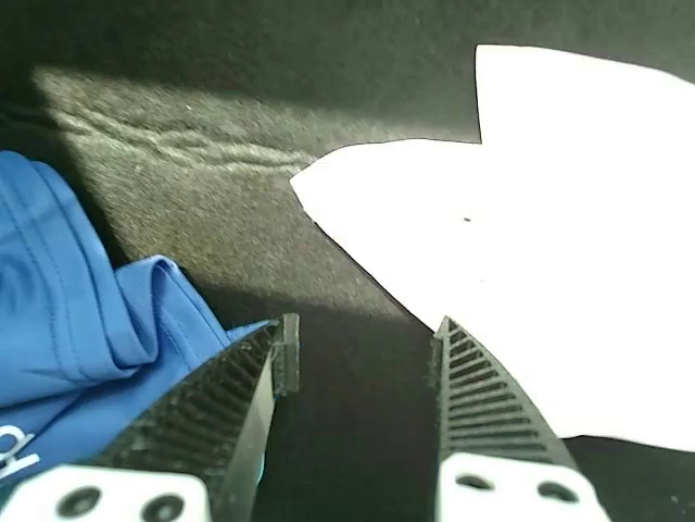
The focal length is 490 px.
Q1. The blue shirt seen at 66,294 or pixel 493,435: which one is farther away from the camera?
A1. the blue shirt seen at 66,294

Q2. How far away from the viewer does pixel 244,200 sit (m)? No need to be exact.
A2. about 0.21 m

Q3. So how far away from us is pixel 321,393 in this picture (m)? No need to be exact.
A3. about 0.22 m

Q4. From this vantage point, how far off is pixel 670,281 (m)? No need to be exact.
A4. about 0.21 m

